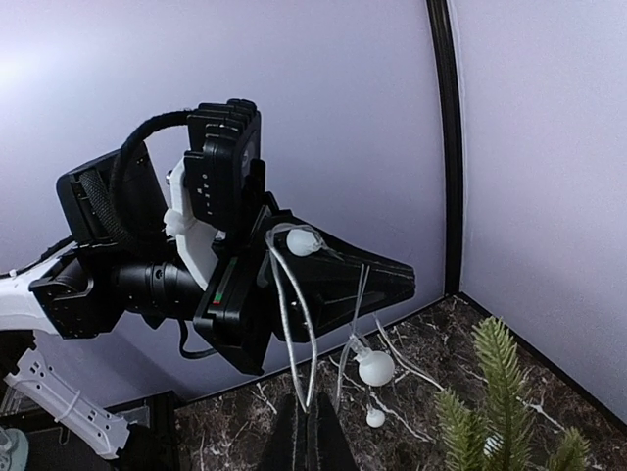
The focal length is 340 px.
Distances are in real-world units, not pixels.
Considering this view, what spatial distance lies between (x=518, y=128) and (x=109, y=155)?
0.597m

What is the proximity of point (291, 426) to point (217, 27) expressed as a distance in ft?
1.729

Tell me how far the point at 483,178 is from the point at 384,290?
0.565 m

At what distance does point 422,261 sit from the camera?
2.474 feet

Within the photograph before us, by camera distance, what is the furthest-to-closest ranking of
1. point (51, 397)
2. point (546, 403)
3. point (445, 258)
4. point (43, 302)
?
point (445, 258)
point (546, 403)
point (51, 397)
point (43, 302)

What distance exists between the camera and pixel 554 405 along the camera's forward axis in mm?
428

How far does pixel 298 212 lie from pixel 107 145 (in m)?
0.345

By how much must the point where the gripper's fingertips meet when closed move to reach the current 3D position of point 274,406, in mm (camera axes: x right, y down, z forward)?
(-57, 274, 493)

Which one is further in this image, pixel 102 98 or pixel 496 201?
pixel 496 201

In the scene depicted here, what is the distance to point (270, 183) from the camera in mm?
561

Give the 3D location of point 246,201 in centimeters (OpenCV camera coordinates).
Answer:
(-2.8, -1.7, 16.1)

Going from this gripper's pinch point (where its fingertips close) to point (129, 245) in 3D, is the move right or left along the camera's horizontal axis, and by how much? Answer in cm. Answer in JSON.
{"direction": "left", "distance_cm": 10.9}

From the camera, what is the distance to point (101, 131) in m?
0.432

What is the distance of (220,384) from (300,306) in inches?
24.39

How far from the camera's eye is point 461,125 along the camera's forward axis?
0.616 metres

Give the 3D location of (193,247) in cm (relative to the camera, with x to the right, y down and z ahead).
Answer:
(-5.4, 0.6, 15.9)

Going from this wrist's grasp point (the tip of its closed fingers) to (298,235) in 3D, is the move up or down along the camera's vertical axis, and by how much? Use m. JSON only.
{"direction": "up", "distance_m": 0.053}

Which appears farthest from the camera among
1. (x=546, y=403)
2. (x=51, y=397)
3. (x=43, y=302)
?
(x=546, y=403)

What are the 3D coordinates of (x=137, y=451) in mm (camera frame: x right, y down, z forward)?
(-255, 329, 396)

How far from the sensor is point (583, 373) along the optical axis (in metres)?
0.447

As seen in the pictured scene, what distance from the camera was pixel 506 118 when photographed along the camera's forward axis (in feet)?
1.638

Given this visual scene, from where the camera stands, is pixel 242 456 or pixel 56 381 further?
pixel 242 456

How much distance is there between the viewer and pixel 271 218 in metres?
0.196

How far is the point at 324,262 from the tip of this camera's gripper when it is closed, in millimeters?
86

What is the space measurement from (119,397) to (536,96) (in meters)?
1.003

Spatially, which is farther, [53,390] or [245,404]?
[245,404]

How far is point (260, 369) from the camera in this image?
183 mm
